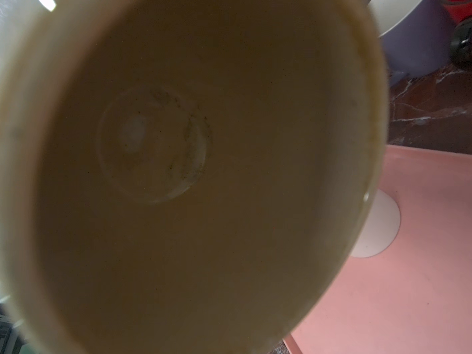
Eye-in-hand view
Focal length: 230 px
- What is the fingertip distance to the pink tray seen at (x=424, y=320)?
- Distance is 218 mm.
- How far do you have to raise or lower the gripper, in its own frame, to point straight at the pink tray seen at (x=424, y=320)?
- The gripper should go 91 mm down.
